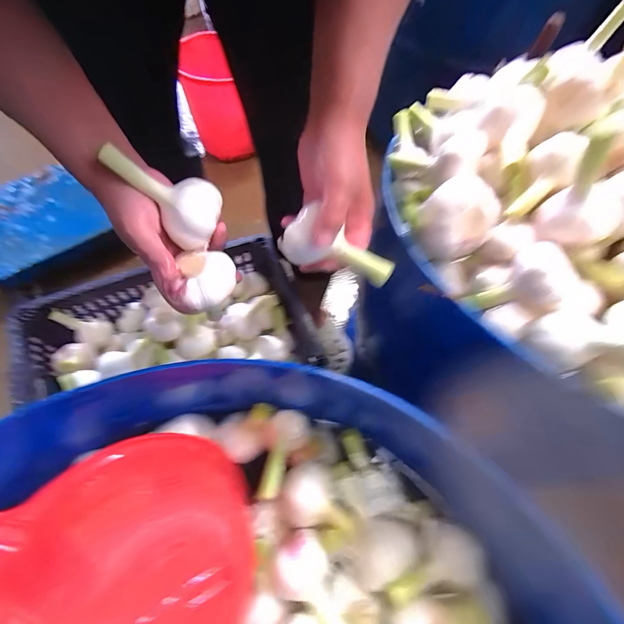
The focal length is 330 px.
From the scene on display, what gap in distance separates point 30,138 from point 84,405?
1551mm

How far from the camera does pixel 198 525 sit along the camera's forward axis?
25.8 cm

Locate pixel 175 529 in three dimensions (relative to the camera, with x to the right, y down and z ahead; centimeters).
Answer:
(-10.2, 16.4, 24.8)

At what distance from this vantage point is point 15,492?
293 mm

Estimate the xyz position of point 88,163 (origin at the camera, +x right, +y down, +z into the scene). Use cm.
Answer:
(-19.4, -12.9, 28.5)

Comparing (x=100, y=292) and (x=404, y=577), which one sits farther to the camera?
(x=100, y=292)

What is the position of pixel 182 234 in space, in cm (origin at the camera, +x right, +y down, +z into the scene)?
(-11.4, -6.9, 29.0)

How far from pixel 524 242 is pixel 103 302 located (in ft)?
2.128

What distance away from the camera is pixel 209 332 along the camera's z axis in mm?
593

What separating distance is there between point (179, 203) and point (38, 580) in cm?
28.6

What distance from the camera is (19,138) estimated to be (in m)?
1.317

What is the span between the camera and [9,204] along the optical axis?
2.728 feet

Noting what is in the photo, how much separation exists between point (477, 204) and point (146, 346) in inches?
20.72

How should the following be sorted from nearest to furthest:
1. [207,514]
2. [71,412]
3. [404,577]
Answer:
[207,514] → [404,577] → [71,412]

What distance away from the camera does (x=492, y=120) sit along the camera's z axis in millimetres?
345

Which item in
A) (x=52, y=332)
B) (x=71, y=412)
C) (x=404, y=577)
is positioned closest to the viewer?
(x=404, y=577)

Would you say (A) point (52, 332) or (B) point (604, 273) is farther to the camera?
(A) point (52, 332)

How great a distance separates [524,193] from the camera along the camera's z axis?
334mm

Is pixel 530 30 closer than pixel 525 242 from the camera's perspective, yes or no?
No

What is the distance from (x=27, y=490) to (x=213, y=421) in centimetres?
16.6

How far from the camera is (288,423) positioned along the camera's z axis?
359mm

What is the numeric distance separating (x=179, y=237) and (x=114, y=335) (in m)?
0.422

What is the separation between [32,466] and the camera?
318mm
